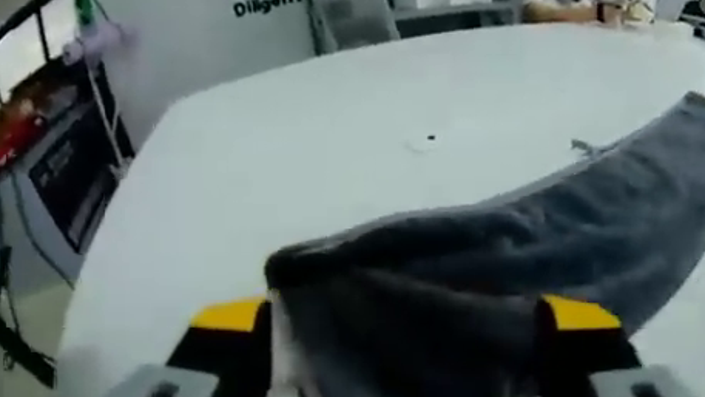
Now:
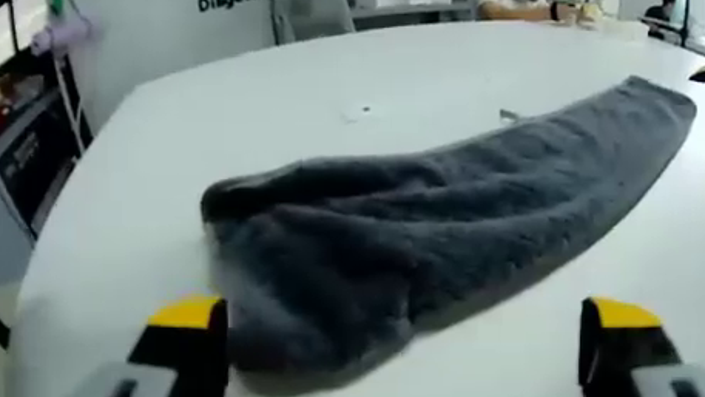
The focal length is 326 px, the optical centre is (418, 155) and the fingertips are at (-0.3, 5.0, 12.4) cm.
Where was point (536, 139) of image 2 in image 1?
[617, 180]
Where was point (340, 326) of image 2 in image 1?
out of view
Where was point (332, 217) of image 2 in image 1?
[417, 285]
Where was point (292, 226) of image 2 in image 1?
[372, 297]
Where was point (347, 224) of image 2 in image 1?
[435, 294]
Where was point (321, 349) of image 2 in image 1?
out of view
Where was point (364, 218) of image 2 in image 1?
[453, 286]
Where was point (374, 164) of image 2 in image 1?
[457, 220]
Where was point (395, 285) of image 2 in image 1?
[493, 364]
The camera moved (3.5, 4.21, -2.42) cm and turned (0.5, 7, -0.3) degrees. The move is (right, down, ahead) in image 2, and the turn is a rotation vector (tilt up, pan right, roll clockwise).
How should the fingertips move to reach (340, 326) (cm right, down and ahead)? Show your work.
Same point in image 1: out of view, so can't triangulate
Depth by eye ≈ 14.3 cm
Right of the camera ≈ -3.9 cm
Down from the camera ≈ 8.5 cm
Offset = (right, down, depth) - fingertips = (-3.9, 8.5, 14.3) - (-0.3, 5.0, 12.4) = (-3.6, 3.5, 1.9) cm
Between the fingers? no
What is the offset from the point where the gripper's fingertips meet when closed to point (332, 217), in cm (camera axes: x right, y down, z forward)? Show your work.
Same point in image 1: (417, 285)
Lens distortion: too large to triangulate
Depth by eye ≈ 20.5 cm
Right of the camera ≈ -5.6 cm
Down from the camera ≈ 4.0 cm
Offset = (right, down, depth) - fingertips = (-5.6, 4.0, 20.5) - (-0.3, 5.0, 12.4) = (-5.3, -1.0, 8.1) cm
Between the fingers? no
